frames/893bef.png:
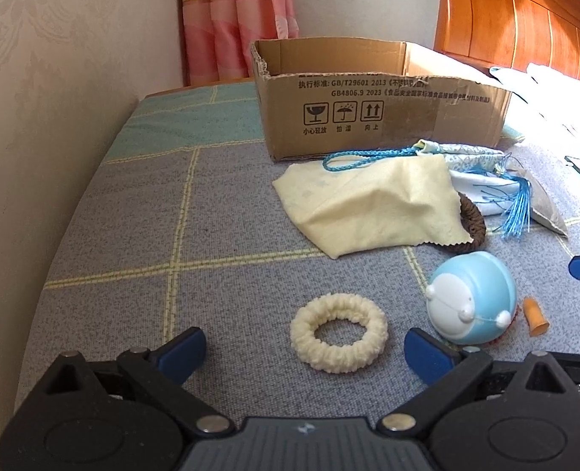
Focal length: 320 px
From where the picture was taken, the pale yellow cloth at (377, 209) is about 186mm away.
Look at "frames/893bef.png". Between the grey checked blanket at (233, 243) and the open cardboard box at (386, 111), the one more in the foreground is the grey checked blanket.
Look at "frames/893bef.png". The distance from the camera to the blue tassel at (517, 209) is 188mm.
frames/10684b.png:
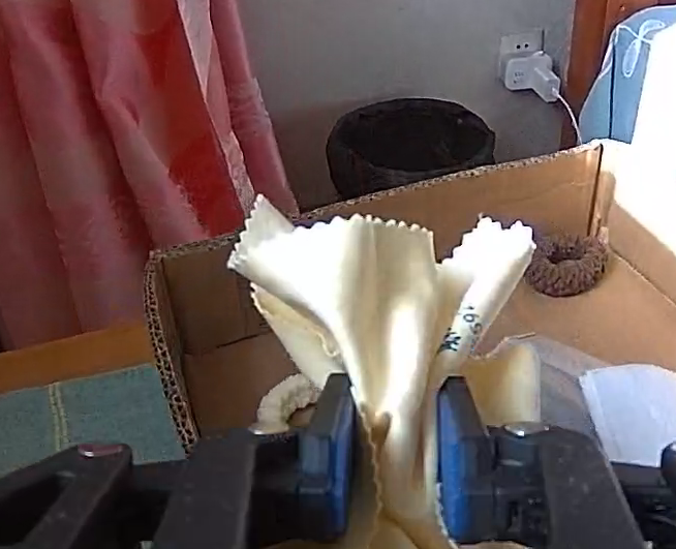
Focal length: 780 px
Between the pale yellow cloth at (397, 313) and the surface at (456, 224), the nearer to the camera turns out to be the pale yellow cloth at (397, 313).
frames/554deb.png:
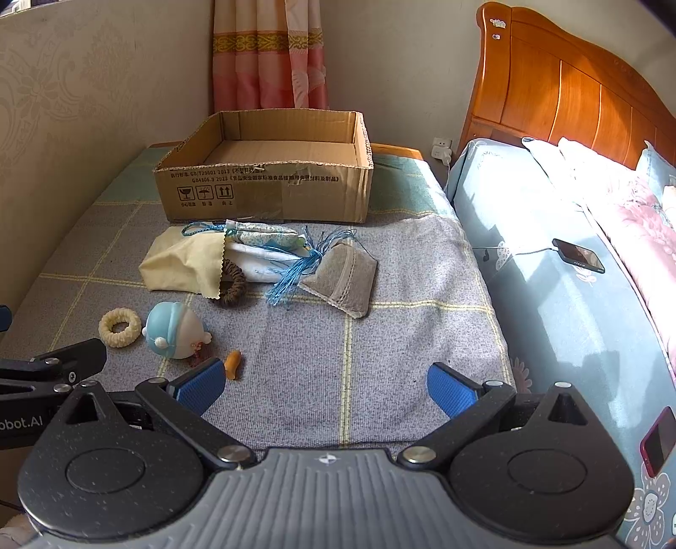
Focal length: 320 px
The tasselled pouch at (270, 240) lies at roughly 291mm from the camera.
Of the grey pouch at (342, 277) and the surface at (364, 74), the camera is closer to the grey pouch at (342, 277).
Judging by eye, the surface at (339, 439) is 203mm from the camera.
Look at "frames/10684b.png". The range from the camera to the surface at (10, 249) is 716mm.
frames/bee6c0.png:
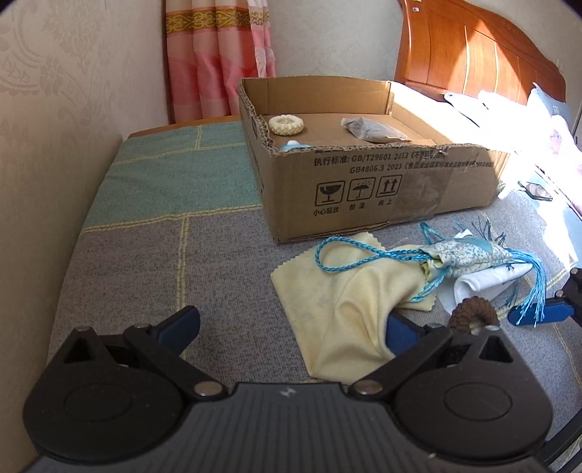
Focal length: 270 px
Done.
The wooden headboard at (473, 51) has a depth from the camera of 825mm.
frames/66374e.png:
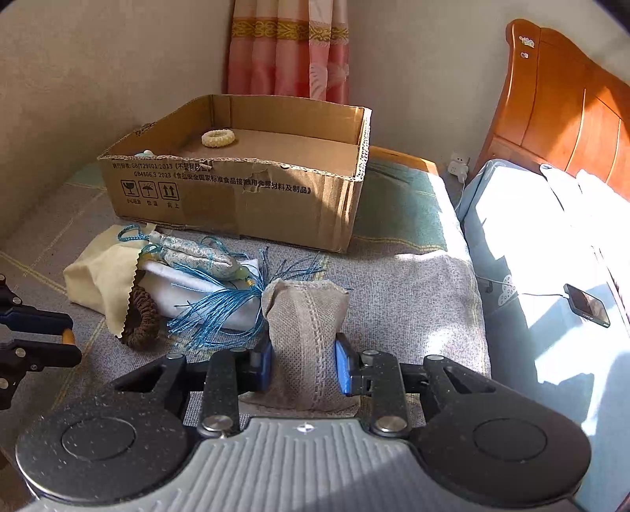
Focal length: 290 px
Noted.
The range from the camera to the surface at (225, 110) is 398mm.
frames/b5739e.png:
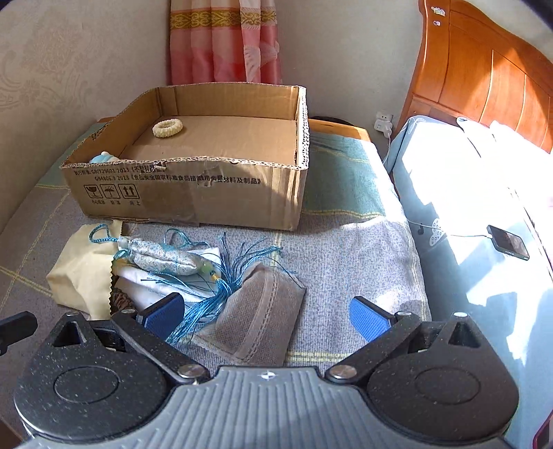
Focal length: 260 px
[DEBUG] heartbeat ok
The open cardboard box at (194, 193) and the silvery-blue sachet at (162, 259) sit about 68mm from each other.
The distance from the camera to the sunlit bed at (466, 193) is 526mm.
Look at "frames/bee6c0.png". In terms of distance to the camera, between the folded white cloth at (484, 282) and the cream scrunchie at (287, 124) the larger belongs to the cream scrunchie.
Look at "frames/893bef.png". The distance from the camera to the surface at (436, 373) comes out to 98mm.
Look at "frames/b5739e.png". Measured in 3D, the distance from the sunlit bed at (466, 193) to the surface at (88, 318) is 787mm.
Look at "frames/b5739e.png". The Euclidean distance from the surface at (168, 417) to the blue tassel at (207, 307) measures 127mm.
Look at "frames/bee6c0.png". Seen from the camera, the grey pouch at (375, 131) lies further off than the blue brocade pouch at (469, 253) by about 125mm.
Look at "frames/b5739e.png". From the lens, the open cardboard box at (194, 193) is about 215mm away.
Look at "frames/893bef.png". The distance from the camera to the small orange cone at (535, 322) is 135mm.
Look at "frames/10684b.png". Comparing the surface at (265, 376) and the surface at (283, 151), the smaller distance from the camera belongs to the surface at (265, 376).
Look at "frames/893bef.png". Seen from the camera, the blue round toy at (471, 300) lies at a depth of 118mm.
